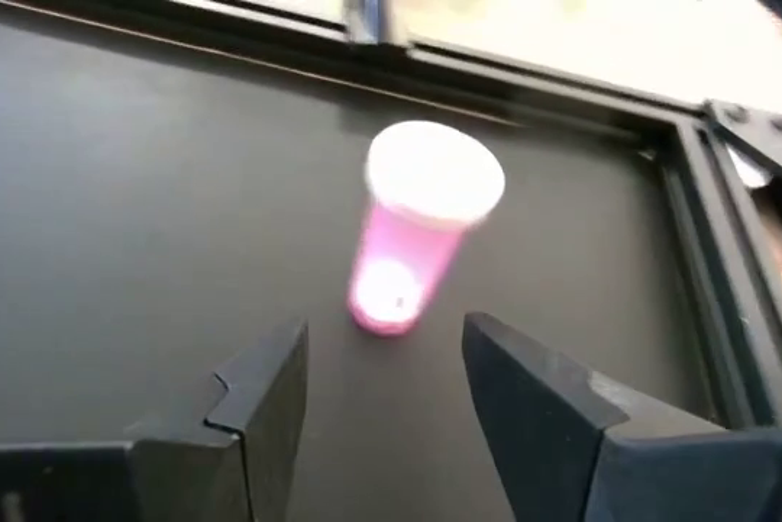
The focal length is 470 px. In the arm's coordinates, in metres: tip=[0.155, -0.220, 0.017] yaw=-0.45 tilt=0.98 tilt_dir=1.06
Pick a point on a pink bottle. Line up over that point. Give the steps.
Pink bottle: pixel (414, 226)
Going straight down, the gripper lands at: (379, 385)
Gap right in the image ≈ 0.000 m
Gap up in the image ≈ 0.014 m
Image right, in the arm's axes = (cos(yaw), sin(yaw)) = (cos(-0.45), sin(-0.45)) = (0.900, -0.435)
Image up, in the arm's axes = (-sin(yaw), cos(yaw)) = (0.435, 0.900)
Move = gap right × image right + gap up × image up = 0.000 × (0.900, -0.435) + 0.014 × (0.435, 0.900) = (0.006, 0.013) m
New position = tip + move = (0.155, -0.220) + (0.006, 0.013) = (0.161, -0.207) m
Length of the move = √(0.006² + 0.013²) = 0.014 m
Lined up to begin with (within 0.02 m)? 0.014 < 0.02, so yes
